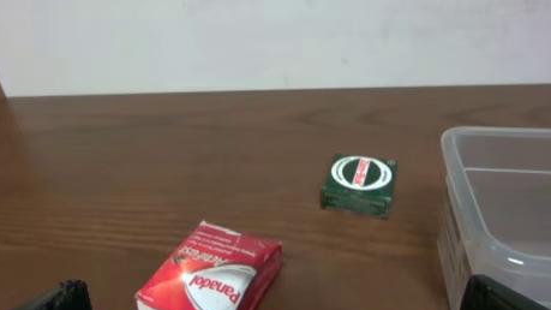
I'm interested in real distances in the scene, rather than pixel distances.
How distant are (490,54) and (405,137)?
212 millimetres

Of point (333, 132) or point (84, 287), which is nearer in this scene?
point (84, 287)

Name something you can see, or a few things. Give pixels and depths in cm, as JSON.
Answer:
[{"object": "red Panadol box", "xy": [210, 300], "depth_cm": 24.8}]

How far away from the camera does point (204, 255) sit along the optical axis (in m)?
0.28

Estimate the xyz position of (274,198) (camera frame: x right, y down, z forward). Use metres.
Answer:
(-0.001, 0.044, 0.390)

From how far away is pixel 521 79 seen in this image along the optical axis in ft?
1.88

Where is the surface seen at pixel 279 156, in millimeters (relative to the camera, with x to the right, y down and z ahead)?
(4, 2, 455)

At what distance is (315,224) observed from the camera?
355mm

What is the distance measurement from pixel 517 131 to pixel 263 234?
219 mm

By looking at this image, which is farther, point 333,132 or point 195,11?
point 195,11

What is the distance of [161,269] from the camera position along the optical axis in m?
0.28

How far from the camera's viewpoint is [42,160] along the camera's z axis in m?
0.49

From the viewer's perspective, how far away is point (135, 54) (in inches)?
24.28

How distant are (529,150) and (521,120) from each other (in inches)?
8.89

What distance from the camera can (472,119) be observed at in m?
0.50

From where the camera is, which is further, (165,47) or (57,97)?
(57,97)

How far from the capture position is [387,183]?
1.171 feet

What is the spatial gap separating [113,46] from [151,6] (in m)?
0.10
